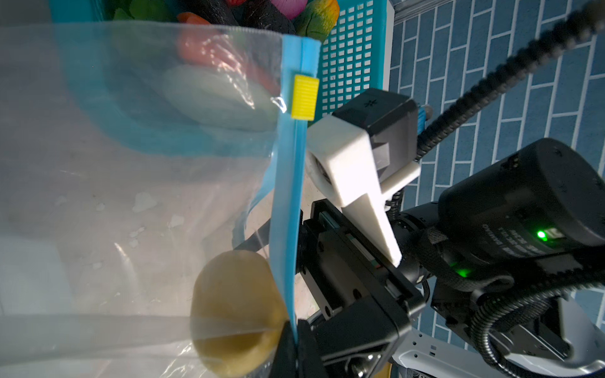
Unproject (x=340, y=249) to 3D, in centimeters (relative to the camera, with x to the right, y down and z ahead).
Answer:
(2.3, 3.5, 12.7)

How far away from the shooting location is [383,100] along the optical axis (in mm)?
100

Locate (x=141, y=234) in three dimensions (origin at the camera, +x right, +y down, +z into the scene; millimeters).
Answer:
(-164, 43, 207)

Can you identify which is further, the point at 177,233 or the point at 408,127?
the point at 177,233

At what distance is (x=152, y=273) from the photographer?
0.213 m

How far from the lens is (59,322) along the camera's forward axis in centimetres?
15.7

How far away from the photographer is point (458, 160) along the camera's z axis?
626 millimetres

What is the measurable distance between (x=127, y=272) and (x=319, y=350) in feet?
0.689

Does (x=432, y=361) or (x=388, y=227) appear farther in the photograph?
(x=432, y=361)

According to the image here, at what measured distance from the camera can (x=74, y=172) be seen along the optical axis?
167 mm

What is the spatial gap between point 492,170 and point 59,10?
0.818ft

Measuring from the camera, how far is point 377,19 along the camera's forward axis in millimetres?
343

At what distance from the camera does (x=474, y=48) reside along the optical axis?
60.2cm

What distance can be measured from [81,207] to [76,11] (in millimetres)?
135

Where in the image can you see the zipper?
(288, 196)

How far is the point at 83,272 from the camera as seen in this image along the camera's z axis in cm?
17.2

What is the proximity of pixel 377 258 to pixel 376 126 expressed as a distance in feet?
0.229

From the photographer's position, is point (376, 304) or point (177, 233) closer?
point (376, 304)
